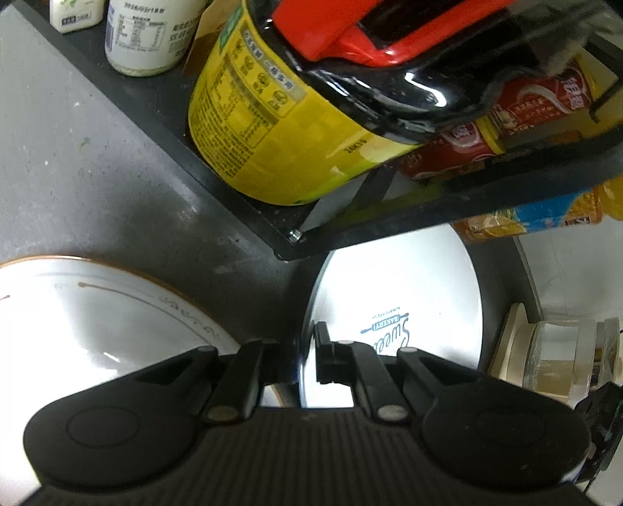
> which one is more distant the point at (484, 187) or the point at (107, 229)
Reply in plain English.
Between the point at (484, 187) and the point at (107, 229), the one lying at greater depth is the point at (107, 229).
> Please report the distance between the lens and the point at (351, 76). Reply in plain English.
The photo places the point at (351, 76) at a depth of 7.0 cm.
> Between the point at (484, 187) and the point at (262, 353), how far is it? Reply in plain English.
Measured point to point, the point at (262, 353) and the point at (484, 187) are 8.8 cm apart.
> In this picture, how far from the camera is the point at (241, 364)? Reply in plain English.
The photo places the point at (241, 364) at a depth of 8.4 cm.
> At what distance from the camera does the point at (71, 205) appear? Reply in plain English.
The range from the camera to the point at (71, 205) is 11.2 cm.
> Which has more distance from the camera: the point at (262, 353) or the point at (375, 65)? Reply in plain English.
When the point at (375, 65) and the point at (262, 353) are compared by camera distance, the farther is the point at (262, 353).
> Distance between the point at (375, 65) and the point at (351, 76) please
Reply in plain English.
The segment joining the point at (375, 65) and the point at (351, 76) has a length of 0.9 cm.
